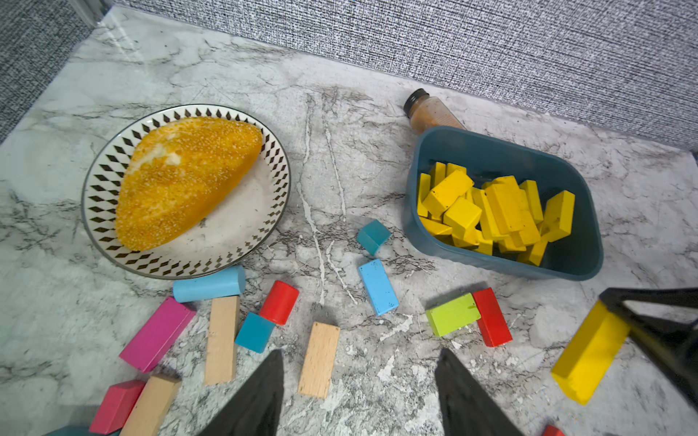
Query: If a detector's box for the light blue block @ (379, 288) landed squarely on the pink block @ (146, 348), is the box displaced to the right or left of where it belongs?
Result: left
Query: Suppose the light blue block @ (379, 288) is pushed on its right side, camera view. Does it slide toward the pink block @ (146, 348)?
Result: yes
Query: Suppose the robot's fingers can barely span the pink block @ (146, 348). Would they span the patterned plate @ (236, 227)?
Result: no
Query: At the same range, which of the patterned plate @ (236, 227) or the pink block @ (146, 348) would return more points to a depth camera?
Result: the patterned plate
